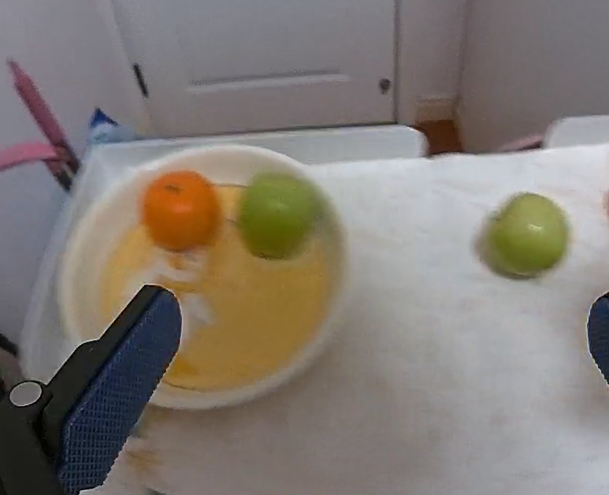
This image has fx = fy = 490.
Which is closer: the spot at <481, 493>, the spot at <605, 247>? The spot at <481, 493>
Which object lies further away from the lens, the spot at <191, 399> or the spot at <27, 102>? The spot at <27, 102>
The spot at <85, 215> is how far from the camera? A rough figure will do. Around 34 cm
how far between the spot at <191, 399> and the spot at <27, 102>
A rough figure will do. Around 37 cm
